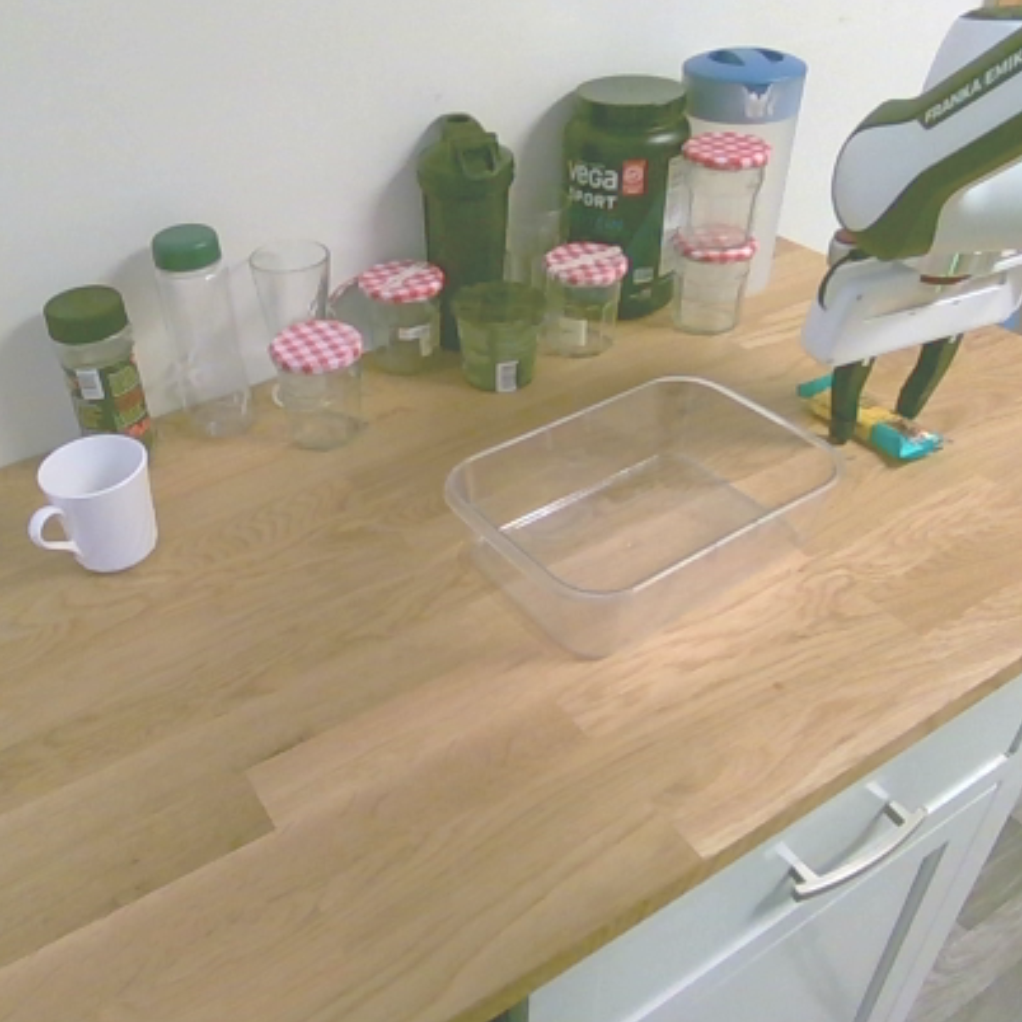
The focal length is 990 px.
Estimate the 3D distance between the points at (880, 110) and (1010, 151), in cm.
11.7
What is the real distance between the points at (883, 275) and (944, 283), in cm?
5.1
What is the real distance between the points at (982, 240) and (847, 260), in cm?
12.3
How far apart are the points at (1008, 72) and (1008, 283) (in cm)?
33.9
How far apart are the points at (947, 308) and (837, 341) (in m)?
0.10
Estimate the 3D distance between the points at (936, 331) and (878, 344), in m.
0.06
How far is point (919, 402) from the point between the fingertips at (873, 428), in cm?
4.2
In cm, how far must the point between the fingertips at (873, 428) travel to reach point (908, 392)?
4.3
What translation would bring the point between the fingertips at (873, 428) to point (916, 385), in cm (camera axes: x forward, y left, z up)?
-1.5, -3.1, 3.7
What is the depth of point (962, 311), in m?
0.80
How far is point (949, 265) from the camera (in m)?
0.73
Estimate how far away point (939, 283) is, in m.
0.76
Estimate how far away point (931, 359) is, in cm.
84.7
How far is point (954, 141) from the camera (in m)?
0.56
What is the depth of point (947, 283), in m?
0.76
